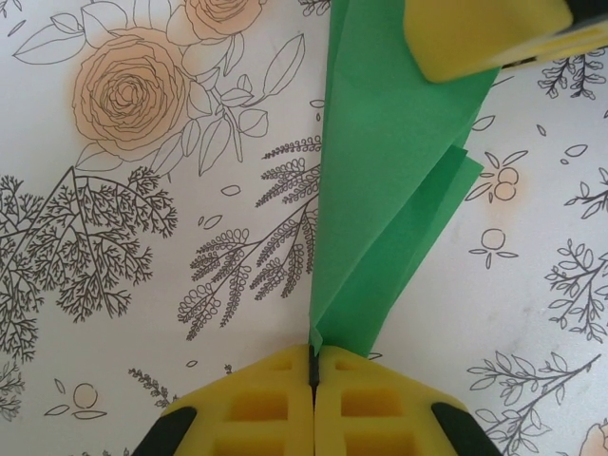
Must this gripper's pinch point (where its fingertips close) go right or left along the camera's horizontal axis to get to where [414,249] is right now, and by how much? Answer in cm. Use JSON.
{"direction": "right", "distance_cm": 2.6}

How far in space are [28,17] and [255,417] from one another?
14.4 cm

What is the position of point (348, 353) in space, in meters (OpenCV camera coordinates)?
(0.009, 0.028, 0.084)

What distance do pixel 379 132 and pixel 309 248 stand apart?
0.035 m

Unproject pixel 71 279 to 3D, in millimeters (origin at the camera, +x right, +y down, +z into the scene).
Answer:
(-70, 15, 110)

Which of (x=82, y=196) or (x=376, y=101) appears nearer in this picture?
(x=376, y=101)

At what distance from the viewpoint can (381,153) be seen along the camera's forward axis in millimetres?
89

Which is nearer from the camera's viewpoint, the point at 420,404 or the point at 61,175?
the point at 420,404

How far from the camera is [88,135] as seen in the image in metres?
0.114

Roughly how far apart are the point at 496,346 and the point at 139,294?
9.7cm

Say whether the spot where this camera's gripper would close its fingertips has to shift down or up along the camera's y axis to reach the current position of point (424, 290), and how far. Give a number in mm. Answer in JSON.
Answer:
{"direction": "up", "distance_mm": 18}

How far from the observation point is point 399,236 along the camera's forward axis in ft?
0.308

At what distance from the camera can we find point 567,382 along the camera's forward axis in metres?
0.088

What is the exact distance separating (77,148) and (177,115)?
0.034m

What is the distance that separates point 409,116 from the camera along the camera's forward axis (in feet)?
0.289

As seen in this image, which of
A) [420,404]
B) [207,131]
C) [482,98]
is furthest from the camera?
[207,131]

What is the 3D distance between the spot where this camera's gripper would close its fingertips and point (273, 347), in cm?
1.2

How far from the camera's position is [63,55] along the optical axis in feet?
0.389

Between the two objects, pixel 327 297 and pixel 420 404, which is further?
pixel 327 297

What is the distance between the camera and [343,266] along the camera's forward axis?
89mm

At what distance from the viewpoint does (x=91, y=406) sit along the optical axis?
0.343 ft

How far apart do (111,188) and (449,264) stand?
99 mm

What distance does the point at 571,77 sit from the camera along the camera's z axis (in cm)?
9.6

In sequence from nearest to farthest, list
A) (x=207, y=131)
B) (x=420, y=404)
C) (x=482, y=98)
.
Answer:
(x=420, y=404) → (x=482, y=98) → (x=207, y=131)

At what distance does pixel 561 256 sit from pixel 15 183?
0.159m

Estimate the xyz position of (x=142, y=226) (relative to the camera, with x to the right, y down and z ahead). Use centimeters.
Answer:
(-4.8, -0.1, 10.8)

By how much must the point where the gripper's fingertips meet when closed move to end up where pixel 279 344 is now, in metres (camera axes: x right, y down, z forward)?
(-0.009, -0.003, 0.005)
